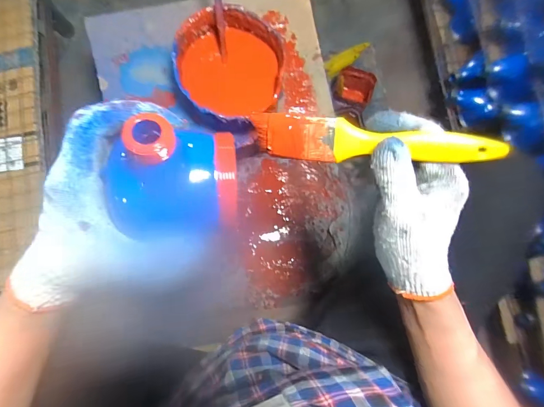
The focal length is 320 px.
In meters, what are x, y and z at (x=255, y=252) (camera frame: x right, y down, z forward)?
(-0.039, 0.113, 0.733)

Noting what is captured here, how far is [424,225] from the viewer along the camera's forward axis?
240 mm

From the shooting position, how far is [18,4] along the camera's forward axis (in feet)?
2.230

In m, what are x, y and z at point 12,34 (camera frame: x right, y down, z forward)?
(-0.546, -0.355, 0.672)

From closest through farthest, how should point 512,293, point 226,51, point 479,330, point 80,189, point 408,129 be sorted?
point 80,189 → point 408,129 → point 226,51 → point 512,293 → point 479,330

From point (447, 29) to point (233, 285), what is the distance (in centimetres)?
75.0

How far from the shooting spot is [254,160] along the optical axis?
29.84 inches

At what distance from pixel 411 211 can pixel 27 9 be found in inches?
34.43

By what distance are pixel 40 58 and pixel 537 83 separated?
929mm

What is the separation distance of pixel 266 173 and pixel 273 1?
353 mm

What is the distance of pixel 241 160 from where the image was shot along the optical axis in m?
0.752

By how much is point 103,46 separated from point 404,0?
31.25 inches

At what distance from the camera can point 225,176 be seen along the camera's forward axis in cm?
20.6

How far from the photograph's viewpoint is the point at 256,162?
0.760 metres

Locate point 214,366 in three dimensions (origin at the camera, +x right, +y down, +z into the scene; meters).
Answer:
(-0.065, 0.186, 0.362)

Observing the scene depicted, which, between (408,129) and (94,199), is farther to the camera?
(408,129)

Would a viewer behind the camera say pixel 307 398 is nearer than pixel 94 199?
No

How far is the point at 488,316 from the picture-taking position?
2.111 feet

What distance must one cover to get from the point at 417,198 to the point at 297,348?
0.221 metres

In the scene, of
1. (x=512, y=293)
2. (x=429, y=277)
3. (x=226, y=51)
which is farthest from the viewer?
(x=512, y=293)

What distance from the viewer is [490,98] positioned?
61.1 centimetres

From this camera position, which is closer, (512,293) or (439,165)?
(439,165)

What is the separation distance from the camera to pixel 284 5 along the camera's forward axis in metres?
0.543
